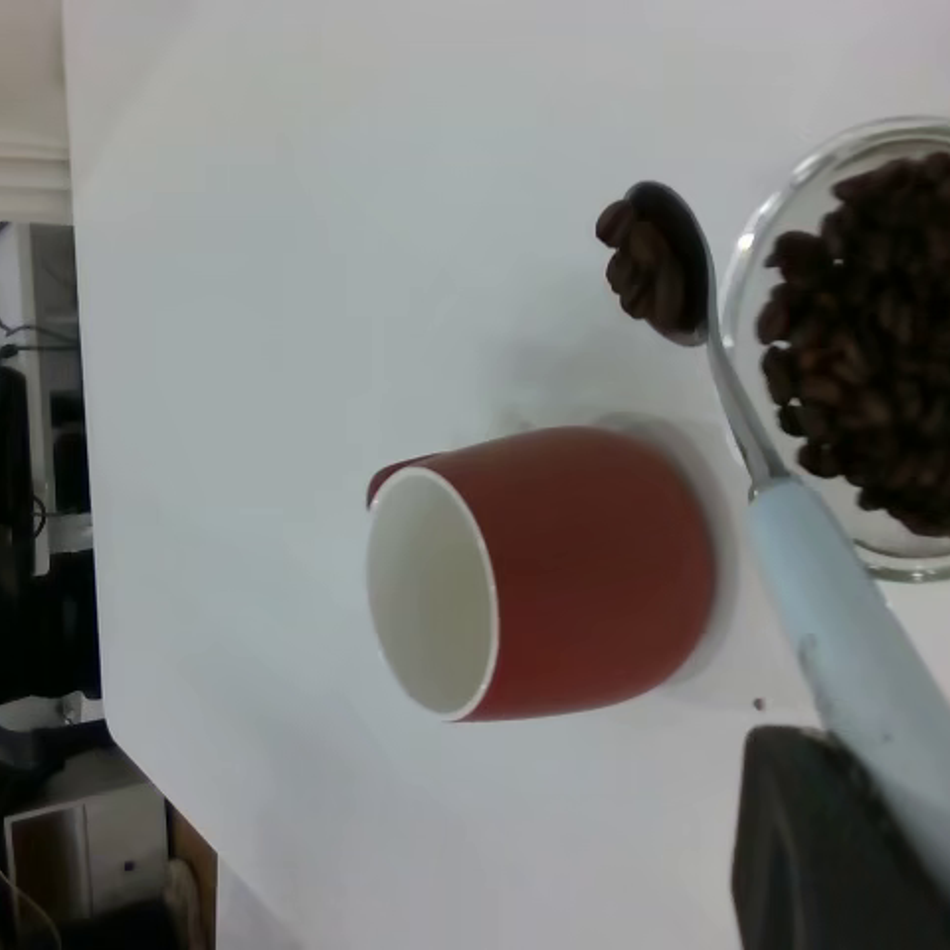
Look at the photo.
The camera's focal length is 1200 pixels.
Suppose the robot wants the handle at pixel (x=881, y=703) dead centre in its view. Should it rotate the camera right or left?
right

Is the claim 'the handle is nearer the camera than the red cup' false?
no

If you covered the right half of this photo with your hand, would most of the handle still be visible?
no

